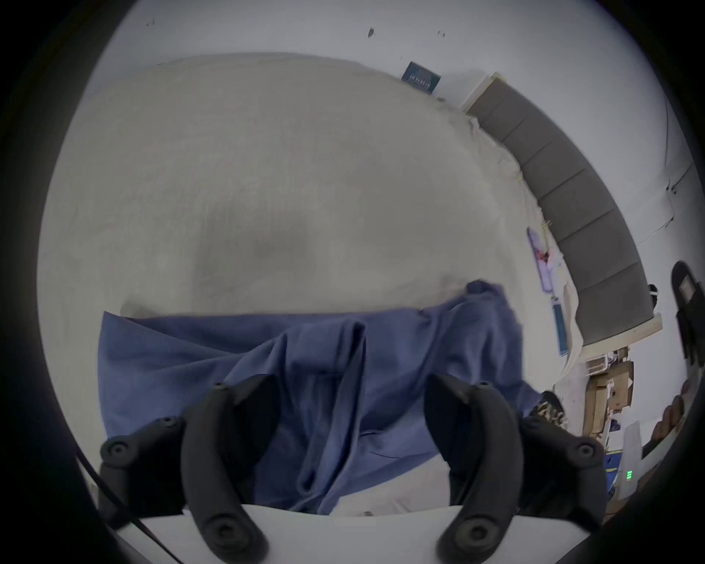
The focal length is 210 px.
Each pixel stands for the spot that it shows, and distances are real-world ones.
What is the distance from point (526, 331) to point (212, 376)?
0.443 metres

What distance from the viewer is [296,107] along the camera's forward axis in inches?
9.54

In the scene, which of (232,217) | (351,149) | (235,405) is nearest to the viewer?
(235,405)

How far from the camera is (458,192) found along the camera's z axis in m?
0.311

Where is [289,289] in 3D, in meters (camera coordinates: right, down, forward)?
(-0.051, 0.006, 0.162)

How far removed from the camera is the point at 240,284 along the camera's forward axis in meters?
0.148

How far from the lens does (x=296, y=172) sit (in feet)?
0.654

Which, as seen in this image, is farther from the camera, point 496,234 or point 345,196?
point 496,234

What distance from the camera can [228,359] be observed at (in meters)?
0.129

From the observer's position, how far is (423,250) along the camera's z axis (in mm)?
231

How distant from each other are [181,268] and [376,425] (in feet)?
0.700

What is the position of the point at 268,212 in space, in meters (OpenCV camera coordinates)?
(-0.078, -0.065, 0.175)

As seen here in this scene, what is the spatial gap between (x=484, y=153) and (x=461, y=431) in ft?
2.344

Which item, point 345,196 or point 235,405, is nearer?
point 235,405

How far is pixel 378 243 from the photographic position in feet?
0.686

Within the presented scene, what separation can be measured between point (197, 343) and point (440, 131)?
612mm

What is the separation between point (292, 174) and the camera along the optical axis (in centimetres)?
19.7

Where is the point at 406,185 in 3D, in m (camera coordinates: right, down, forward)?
(0.073, -0.133, 0.259)

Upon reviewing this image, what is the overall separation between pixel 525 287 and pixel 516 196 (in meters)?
0.311

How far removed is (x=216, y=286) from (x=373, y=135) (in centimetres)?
30.9

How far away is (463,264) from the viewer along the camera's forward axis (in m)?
0.254

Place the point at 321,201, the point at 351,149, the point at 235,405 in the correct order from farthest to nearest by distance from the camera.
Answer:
the point at 351,149
the point at 321,201
the point at 235,405

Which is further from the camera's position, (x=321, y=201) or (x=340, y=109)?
(x=340, y=109)
